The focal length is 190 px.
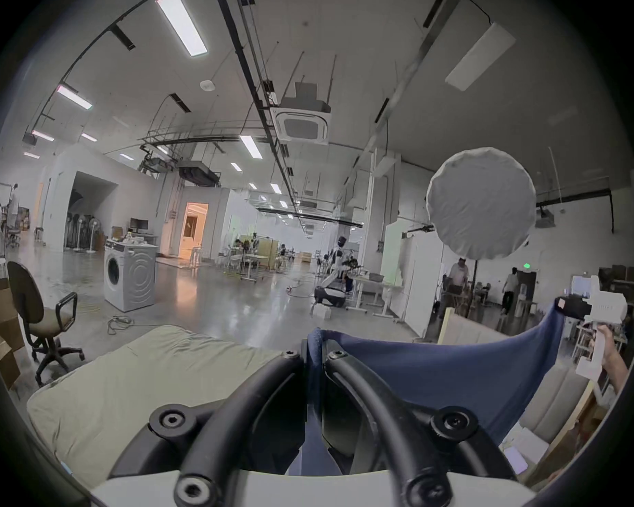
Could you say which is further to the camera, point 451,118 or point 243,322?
point 451,118

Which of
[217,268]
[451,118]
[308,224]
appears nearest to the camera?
[451,118]

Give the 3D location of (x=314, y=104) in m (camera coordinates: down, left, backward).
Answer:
(-2.456, 0.031, -2.602)

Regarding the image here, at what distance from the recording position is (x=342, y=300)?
4.160m

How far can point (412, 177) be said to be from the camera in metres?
6.447

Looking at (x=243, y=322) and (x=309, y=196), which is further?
(x=309, y=196)

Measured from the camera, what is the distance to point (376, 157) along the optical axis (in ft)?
19.083

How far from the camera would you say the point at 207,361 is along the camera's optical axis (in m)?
0.789

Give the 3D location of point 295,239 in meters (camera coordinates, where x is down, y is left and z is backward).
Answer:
(-0.571, 0.859, -7.667)

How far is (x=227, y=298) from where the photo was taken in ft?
11.227

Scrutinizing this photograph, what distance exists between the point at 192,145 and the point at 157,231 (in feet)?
11.537

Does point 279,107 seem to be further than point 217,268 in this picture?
No

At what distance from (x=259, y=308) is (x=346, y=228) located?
5190 mm

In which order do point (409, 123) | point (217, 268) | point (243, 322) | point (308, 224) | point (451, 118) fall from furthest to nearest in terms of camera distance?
point (308, 224), point (217, 268), point (409, 123), point (451, 118), point (243, 322)

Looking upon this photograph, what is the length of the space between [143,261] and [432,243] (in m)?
4.266

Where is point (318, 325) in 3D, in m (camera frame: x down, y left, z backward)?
(1.140, -0.033, -2.972)

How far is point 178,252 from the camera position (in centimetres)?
618.5

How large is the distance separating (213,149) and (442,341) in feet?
27.509

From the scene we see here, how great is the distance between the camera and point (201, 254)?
638.9 cm

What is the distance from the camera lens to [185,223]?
6.336m

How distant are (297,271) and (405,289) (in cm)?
459.5

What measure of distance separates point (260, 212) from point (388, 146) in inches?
211.14

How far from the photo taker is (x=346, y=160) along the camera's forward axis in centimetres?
711.7
